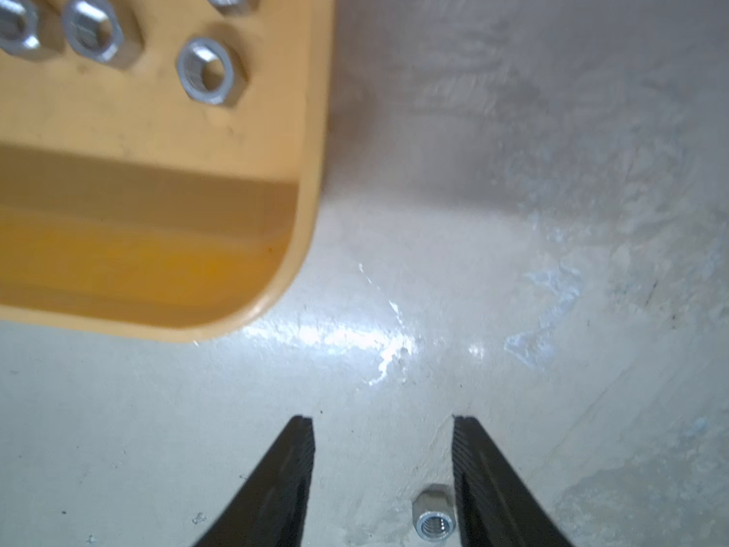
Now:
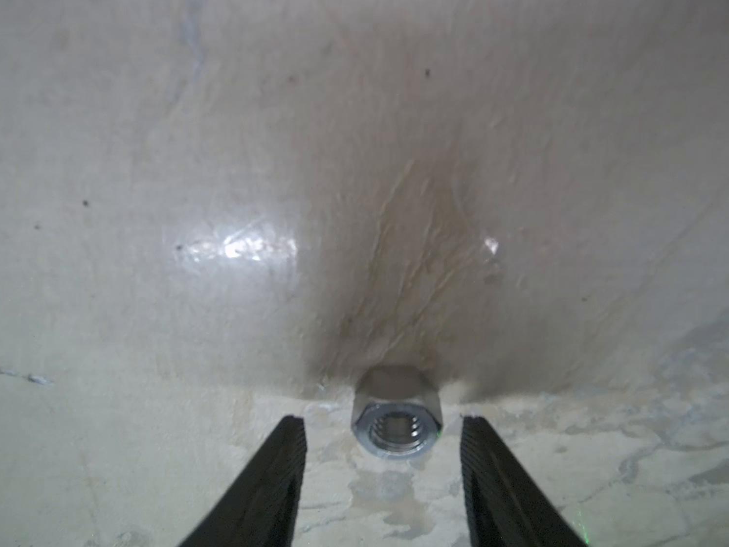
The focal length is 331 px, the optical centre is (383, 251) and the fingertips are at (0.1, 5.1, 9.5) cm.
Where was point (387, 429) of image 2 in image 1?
[428, 526]
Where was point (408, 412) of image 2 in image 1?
[440, 516]
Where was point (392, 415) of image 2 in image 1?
[432, 518]
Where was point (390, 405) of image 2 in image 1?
[433, 514]
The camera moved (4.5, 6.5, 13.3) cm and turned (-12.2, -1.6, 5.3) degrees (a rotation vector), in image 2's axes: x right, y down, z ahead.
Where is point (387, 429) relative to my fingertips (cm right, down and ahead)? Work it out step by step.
Same point in image 1: (428, 526)
Lens distortion: small
Corrected for the turn = (428, 526) rotated by (12.2, 1.6, -5.3) degrees = (450, 420)
Shift in x = 450 - 387 = 63 px
Pixels from centre = 450 - 383 = 67 px
Depth = (focal length · move right - pixels from centre · move ahead) / shift = (331 · 4.5 - 67 · 13.3) / 63 = (1489.5 - 891.1) / 63 = 598.4 / 63 = 9.5 cm
Right of the camera ≈ 0.1 cm
Down from the camera ≈ 4.8 cm
Offset = (right, down, depth) - fingertips = (0.1, 4.8, 9.5) - (0.1, 5.1, 9.5) = (0.0, -0.3, 0.0) cm
Is that point where the fingertips would close? yes
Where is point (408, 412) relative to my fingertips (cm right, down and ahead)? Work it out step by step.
Same point in image 1: (440, 516)
Lens distortion: small
Corrected for the turn = (440, 516) rotated by (12.2, 1.6, -5.3) degrees = (460, 411)
Shift in x = 460 - 408 = 52 px
Pixels from centre = 460 - 383 = 77 px
Depth = (focal length · move right - pixels from centre · move ahead) / shift = (331 · 4.5 - 77 · 13.3) / 52 = (1489.5 - 1024.1) / 52 = 465.4 / 52 = 8.9 cm
Right of the camera ≈ 0.7 cm
Down from the camera ≈ 4.0 cm
Offset = (right, down, depth) - fingertips = (0.7, 4.0, 8.9) - (0.1, 5.1, 9.5) = (0.6, -1.1, -0.6) cm
Is that point where the fingertips would close? maybe
